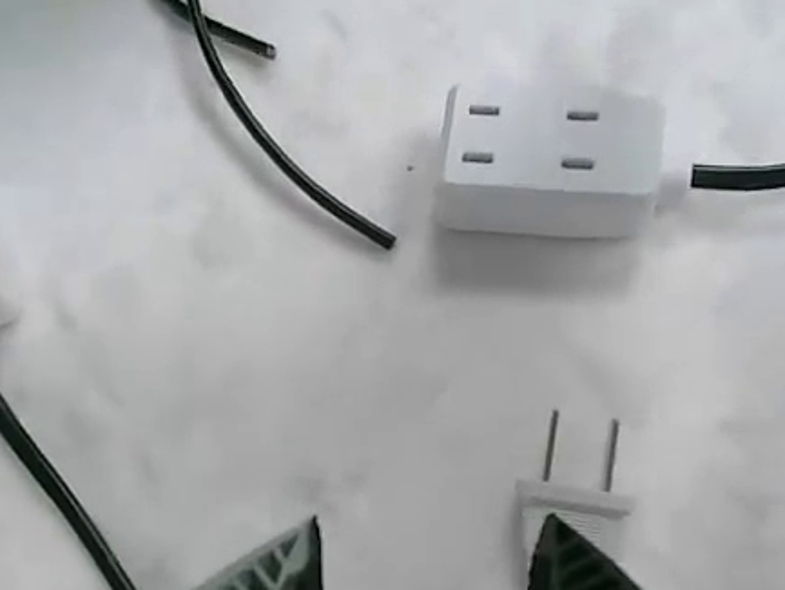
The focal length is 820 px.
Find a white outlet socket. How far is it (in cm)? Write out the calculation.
Location: (550, 160)
Endpoints: (443, 156), (662, 164)
Apparent size = sqrt((662 - 443)^2 + (164 - 156)^2) = 219 px
Physical size ≈ 4.7 cm
Depth = focal length * physical size / apparent size = 820 * 4.7 / 219 = 17.6 cm
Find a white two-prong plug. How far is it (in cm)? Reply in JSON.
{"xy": [575, 496], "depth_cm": 17.4}
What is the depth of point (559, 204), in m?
0.179
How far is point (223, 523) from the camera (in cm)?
18.3
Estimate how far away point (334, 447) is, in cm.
18.3
